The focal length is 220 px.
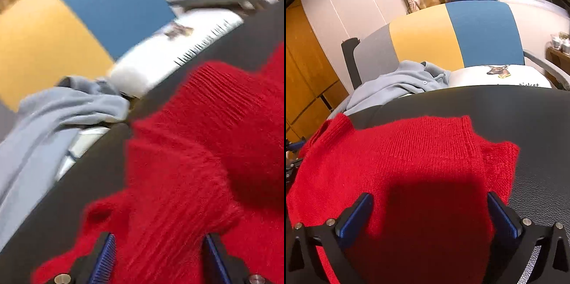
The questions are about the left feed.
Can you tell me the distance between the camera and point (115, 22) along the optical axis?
763mm

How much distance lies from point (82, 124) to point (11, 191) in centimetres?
24.8

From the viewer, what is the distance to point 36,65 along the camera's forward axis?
2.198 feet

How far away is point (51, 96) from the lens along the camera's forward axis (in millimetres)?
624

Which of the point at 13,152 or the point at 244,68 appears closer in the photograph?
the point at 244,68

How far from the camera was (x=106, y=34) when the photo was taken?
75.8cm

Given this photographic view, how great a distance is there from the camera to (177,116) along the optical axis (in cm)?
15.5

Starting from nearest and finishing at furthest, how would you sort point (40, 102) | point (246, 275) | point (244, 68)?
point (246, 275)
point (244, 68)
point (40, 102)

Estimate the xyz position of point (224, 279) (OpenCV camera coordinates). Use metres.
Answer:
(0.032, 0.052, 0.069)

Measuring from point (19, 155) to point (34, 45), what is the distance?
396 mm

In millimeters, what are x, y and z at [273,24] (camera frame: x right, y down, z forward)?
(247, -243, 335)

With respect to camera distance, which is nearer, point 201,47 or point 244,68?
point 244,68

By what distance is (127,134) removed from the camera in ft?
0.991

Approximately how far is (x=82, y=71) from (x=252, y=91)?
712 millimetres

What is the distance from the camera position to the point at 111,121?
0.602 meters

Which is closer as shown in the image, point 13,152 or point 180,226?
point 180,226

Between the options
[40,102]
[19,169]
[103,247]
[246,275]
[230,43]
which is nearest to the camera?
[246,275]

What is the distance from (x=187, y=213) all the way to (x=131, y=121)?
0.731ft

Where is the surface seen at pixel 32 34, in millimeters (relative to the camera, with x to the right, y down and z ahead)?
(-380, -384, 641)

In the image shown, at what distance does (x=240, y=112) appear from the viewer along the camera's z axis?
0.434 feet

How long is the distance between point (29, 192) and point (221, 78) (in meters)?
0.473

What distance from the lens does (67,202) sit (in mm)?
273

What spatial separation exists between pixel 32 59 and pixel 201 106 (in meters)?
0.710
